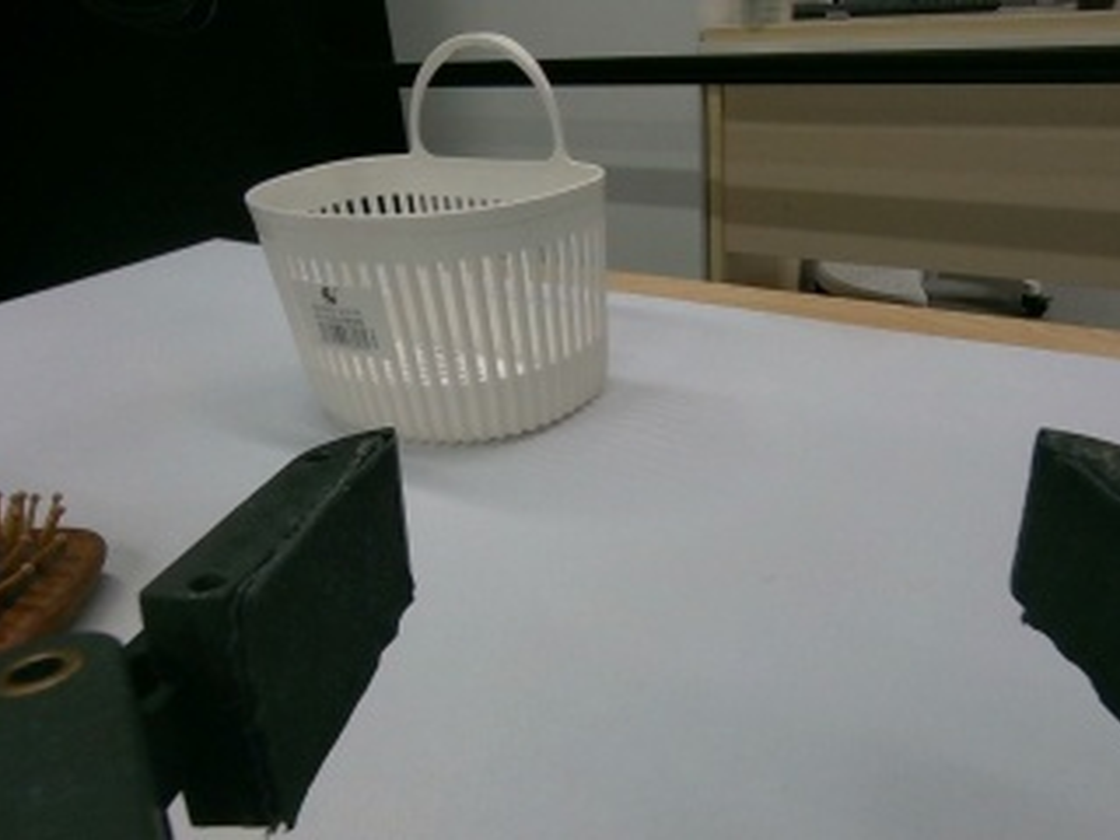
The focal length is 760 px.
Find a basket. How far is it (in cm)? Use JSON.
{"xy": [435, 253], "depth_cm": 27.9}
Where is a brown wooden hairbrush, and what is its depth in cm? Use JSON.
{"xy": [1, 568], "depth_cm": 22.9}
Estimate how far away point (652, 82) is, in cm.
114.4
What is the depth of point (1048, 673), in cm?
20.1
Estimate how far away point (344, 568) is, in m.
0.080
